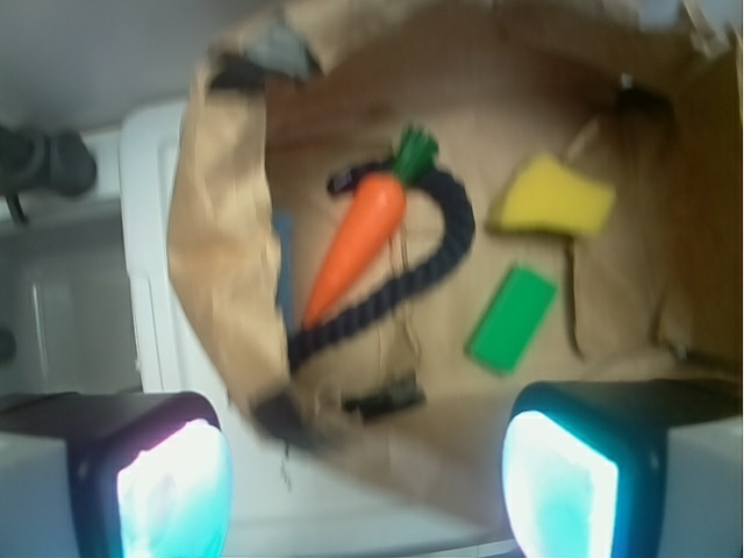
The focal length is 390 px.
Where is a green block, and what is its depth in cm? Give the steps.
Position in the image: (520, 302)
Opposite edges: (486, 365), (536, 274)
Apparent size = sqrt((536 - 486)**2 + (365 - 274)**2) = 104 px
Physical size ~ 6.1 cm
Distance = focal length * physical size / apparent size = 390 * 6.1 / 104 = 22.9 cm
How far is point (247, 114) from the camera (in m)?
0.122
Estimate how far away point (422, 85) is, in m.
0.225
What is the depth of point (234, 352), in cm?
12.2
